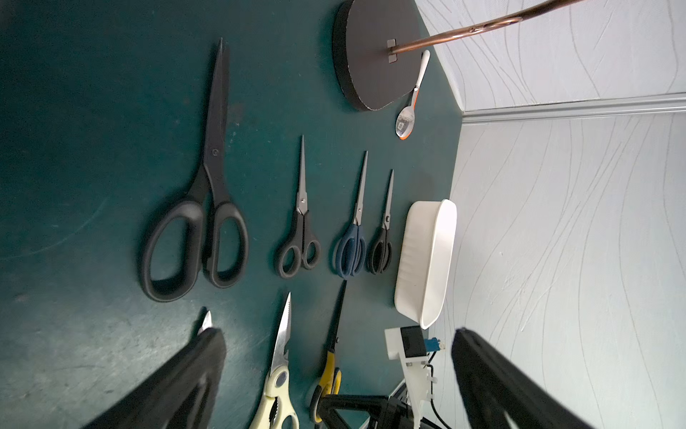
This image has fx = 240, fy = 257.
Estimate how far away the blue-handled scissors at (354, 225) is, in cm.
31.3
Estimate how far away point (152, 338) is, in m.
0.16
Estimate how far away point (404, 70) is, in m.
0.36
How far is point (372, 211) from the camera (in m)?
0.38
